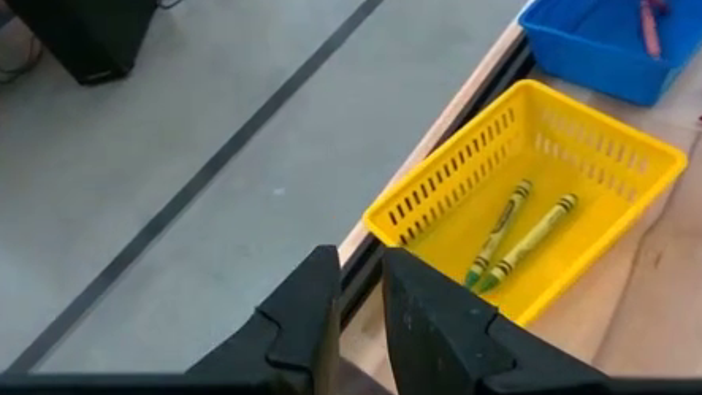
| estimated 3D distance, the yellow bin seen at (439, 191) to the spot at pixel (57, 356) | 1.43 m |
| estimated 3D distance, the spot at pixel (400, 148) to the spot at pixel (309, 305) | 1.43 m |
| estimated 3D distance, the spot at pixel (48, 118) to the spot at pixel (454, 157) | 2.25 m |
